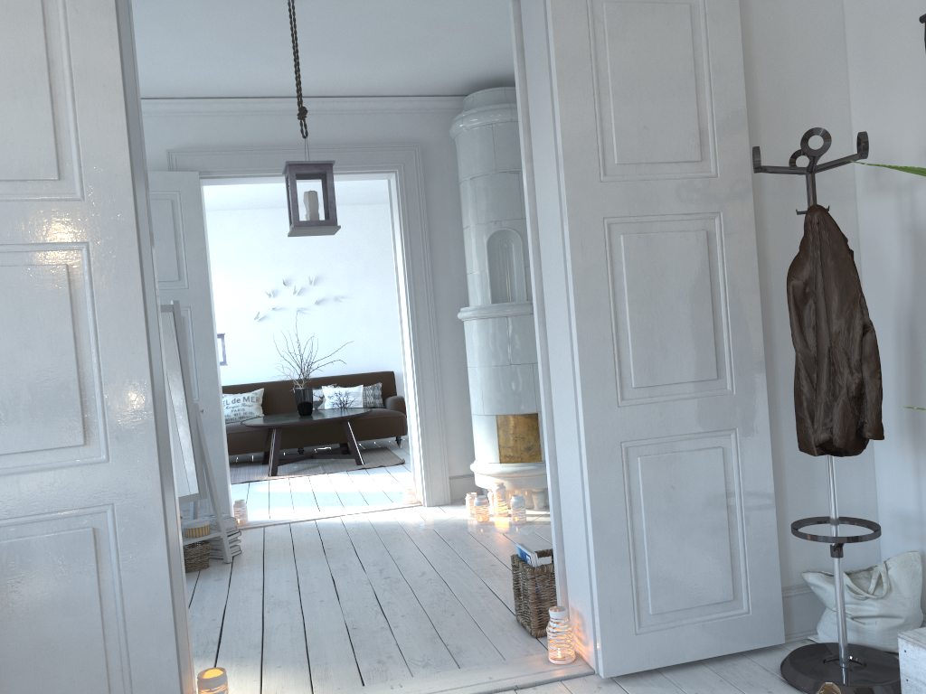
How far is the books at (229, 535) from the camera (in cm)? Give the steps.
Opposite edges: (205, 535), (241, 532)
Physical size ≈ 20.8 cm
Size in the image = √((241 − 205)² + (535 − 532)²) = 36 px
Focal length ≈ 800 px
Distance from the camera = focal length × physical size ÷ size in the image = 800 × 20.8 ÷ 36 = 462.2 cm
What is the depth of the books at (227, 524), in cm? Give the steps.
Opposite edges: (209, 525), (238, 524)
Physical size ≈ 16.3 cm
Size in the image = √((238 − 209)² + (525 − 524)²) = 29 px
Distance from the camera = focal length × physical size ÷ size in the image = 800 × 16.3 ÷ 29 = 449.7 cm
